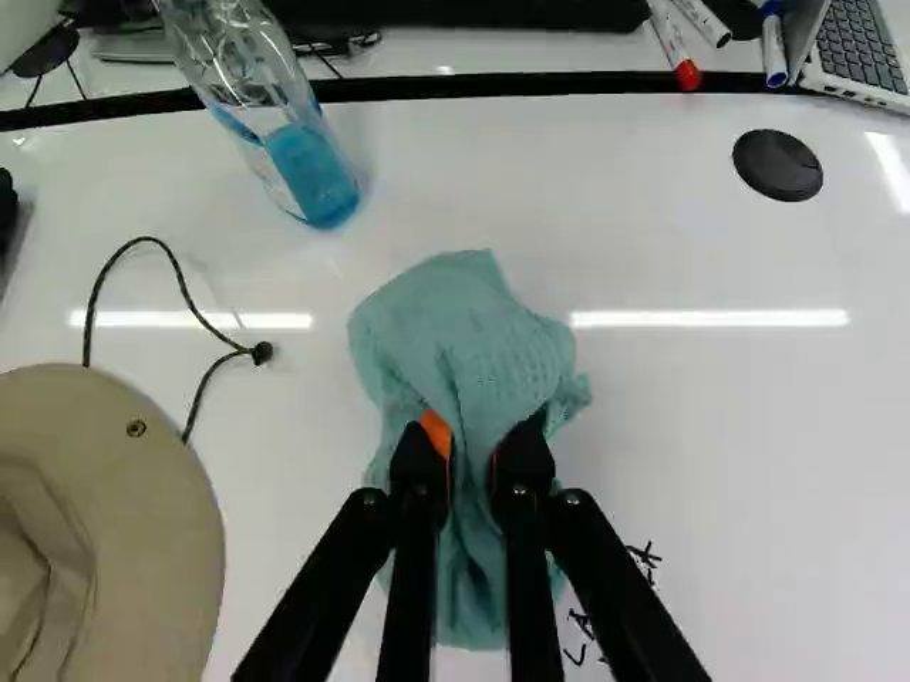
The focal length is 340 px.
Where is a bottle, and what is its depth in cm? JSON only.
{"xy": [303, 158], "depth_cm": 24.6}
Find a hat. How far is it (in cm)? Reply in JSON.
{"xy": [157, 505], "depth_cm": 24.4}
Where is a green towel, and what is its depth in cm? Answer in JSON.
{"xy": [464, 333], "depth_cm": 13.9}
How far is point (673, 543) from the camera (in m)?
0.240
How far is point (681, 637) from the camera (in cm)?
8.2
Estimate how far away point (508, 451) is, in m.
0.125
